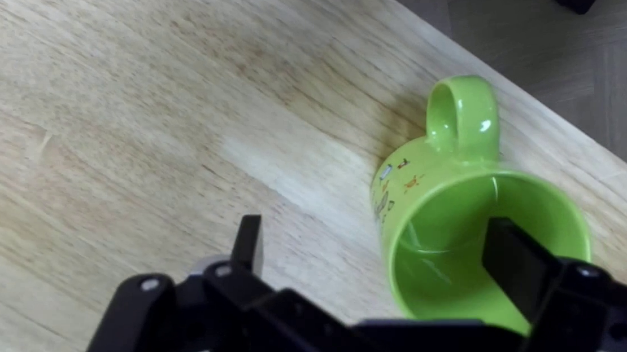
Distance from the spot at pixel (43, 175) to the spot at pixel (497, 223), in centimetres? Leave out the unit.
28.5
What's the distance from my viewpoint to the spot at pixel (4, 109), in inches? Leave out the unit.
10.6
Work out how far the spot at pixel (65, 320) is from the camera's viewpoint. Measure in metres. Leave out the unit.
0.313
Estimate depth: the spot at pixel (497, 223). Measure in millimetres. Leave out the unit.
153
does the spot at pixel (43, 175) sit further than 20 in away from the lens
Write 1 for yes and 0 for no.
0
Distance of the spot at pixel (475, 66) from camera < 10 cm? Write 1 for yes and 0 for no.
0
